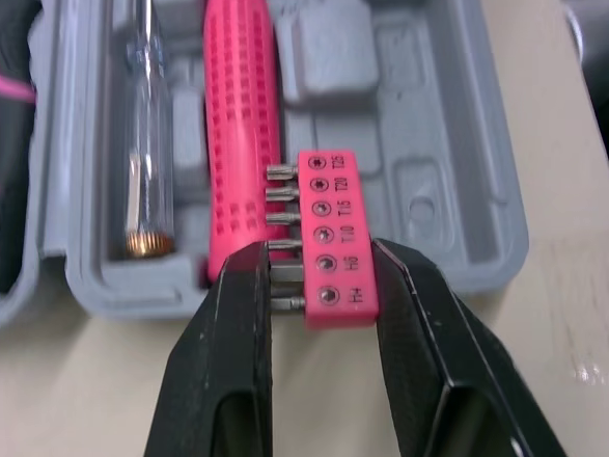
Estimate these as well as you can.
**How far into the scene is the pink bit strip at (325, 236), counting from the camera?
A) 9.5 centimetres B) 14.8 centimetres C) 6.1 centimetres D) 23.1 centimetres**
A

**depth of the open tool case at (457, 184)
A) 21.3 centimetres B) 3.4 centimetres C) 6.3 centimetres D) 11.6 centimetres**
D

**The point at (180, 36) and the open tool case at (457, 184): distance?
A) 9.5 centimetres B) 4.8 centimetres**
A

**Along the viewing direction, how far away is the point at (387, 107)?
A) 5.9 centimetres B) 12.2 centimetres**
B

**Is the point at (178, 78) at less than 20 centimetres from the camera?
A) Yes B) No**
A

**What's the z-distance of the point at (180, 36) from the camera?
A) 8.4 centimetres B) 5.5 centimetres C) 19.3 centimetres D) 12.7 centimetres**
D

